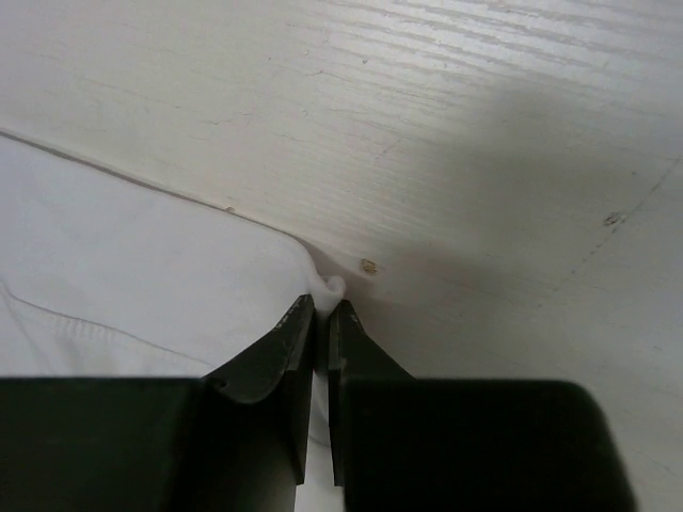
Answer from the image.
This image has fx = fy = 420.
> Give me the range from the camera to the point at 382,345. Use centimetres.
15.4cm from the camera.
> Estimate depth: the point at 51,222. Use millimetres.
I'd say 188mm.
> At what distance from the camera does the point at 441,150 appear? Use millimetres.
The point at 441,150 sits about 125mm away.
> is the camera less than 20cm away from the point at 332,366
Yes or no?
yes
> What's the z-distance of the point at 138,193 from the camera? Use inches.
I'd say 6.5in.
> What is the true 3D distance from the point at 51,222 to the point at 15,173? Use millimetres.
Best guess: 26mm.
